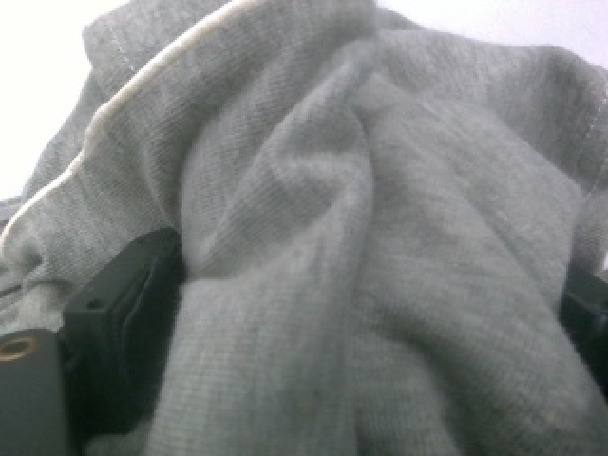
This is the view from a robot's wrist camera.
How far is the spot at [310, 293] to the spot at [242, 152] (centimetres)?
Approximately 2.8 cm
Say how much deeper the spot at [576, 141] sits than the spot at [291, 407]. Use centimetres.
Approximately 3.7 cm
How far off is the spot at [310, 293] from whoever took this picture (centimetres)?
Approximately 6.1 cm
